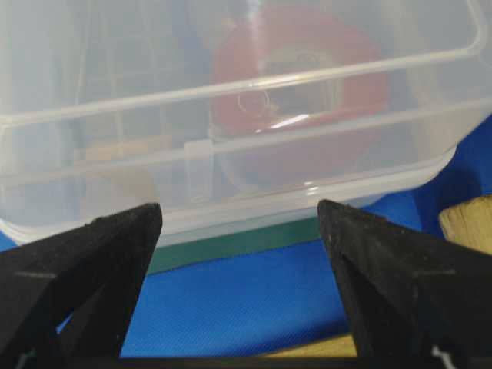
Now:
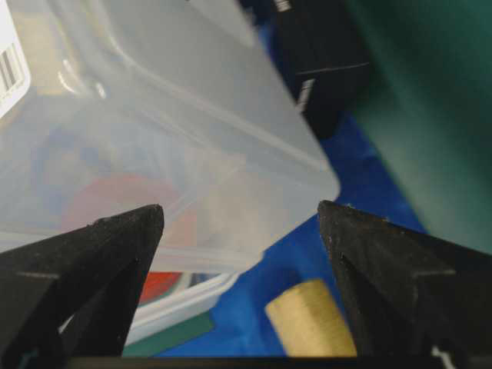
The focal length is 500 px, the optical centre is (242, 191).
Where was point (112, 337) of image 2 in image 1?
on the gripper
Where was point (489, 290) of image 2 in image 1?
on the gripper
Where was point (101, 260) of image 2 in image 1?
on the gripper
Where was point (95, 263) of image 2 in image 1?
on the gripper
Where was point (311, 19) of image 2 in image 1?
out of view
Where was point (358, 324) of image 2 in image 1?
on the gripper
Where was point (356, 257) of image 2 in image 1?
on the gripper
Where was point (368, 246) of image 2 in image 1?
on the gripper
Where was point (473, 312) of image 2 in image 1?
on the gripper
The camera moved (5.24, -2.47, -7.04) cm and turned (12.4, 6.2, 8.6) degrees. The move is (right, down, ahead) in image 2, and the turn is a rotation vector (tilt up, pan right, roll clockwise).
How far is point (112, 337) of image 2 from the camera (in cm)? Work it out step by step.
Same point in image 1: it moves with the camera, so can't triangulate
Depth by eye ≈ 12.0 cm
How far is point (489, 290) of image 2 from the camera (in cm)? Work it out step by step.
Same point in image 1: it moves with the camera, so can't triangulate
Depth by eye ≈ 8.2 cm
